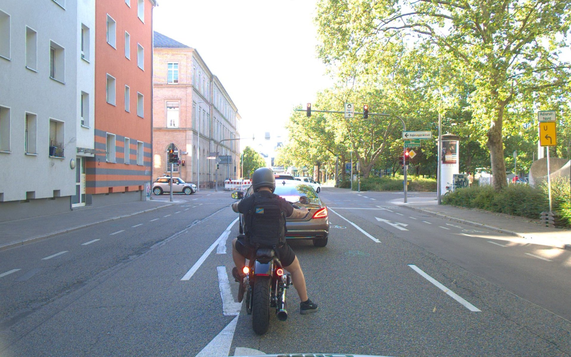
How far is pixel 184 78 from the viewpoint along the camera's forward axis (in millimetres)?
48199

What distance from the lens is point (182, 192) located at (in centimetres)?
3985

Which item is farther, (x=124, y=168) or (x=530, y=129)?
(x=124, y=168)

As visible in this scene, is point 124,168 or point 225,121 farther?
point 225,121

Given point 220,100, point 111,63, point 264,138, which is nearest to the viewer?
point 111,63

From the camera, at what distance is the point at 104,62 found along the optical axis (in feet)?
74.8

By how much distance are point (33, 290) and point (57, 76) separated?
1406 centimetres

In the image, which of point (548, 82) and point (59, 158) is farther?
point (548, 82)

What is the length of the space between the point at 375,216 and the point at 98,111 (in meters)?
13.3

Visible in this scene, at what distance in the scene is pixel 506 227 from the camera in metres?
15.1

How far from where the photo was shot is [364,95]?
187 ft

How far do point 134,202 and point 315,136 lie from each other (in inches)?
1871

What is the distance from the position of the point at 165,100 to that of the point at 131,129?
2181cm

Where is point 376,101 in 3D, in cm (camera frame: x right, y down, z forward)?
(901, -736, 4985)

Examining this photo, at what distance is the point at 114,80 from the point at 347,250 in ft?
60.8

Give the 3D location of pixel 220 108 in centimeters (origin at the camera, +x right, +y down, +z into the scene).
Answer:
(-1006, -929, 6968)

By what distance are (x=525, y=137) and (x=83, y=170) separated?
22.7m

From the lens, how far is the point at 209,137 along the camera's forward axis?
2309 inches

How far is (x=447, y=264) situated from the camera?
28.6 ft

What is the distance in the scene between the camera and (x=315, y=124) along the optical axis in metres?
75.4

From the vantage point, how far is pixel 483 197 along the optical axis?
69.8 ft

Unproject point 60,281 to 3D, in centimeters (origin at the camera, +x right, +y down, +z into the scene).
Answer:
(-350, 154, 732)

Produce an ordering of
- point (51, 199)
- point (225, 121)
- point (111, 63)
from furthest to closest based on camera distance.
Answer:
point (225, 121) → point (111, 63) → point (51, 199)
